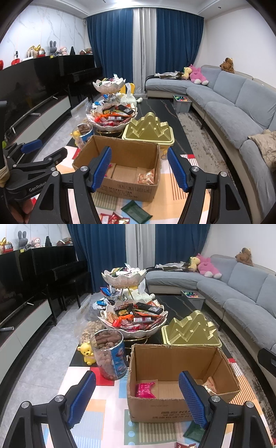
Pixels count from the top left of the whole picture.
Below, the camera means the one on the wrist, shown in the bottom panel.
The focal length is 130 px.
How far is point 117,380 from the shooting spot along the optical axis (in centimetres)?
40.9

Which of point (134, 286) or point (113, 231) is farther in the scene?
point (113, 231)

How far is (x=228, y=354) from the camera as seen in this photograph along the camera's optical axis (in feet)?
1.560

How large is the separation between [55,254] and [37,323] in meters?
1.213

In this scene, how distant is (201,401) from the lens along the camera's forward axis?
0.231 ft

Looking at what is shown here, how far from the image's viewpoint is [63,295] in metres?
1.718

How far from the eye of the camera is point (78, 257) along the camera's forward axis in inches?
83.12

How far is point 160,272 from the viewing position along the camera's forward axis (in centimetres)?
179.7

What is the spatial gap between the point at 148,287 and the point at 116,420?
179.8 cm

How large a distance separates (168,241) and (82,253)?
1.707 m

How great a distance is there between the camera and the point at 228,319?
3.558 ft

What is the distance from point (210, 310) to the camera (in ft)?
5.341

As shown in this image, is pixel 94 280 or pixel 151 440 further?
pixel 94 280

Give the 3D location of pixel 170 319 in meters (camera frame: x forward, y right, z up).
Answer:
(0.715, 0.182, 0.095)

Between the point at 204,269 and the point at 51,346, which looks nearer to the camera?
the point at 51,346

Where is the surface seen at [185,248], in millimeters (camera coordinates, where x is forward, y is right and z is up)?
(2071, 957, 1765)

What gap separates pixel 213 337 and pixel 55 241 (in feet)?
9.376
